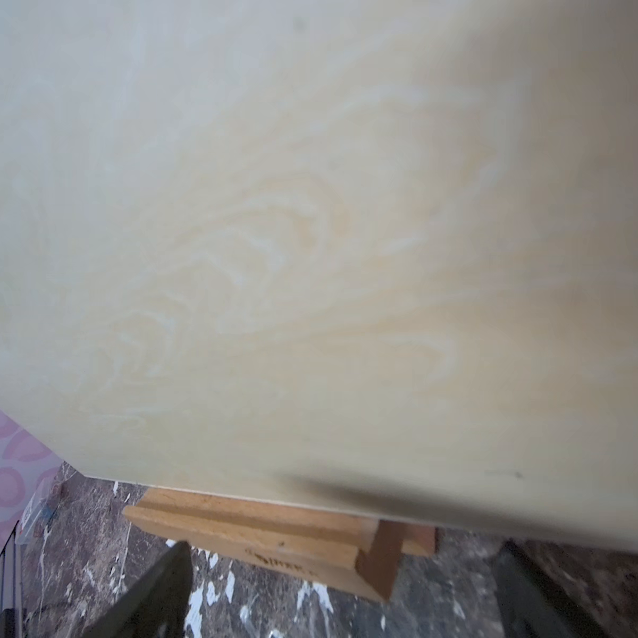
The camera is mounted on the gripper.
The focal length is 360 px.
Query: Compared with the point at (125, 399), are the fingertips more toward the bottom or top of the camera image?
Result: bottom
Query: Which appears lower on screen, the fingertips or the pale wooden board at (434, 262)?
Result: the fingertips
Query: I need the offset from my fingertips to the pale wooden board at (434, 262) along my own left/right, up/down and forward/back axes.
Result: 0.01 meters to the right, 0.07 meters up, 0.01 meters back
